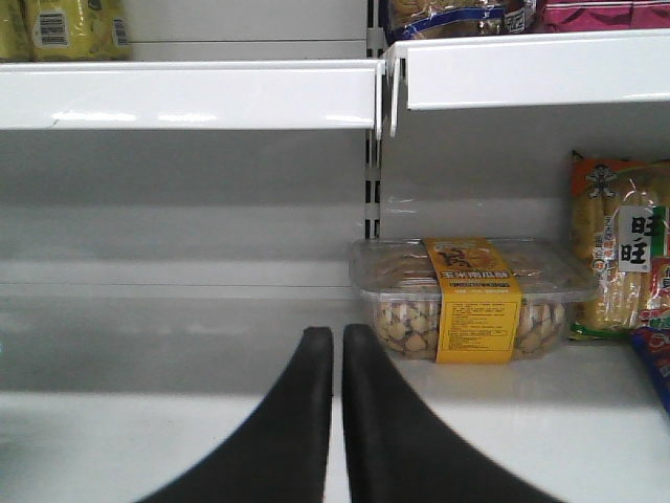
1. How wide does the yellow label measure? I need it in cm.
7.2 cm.
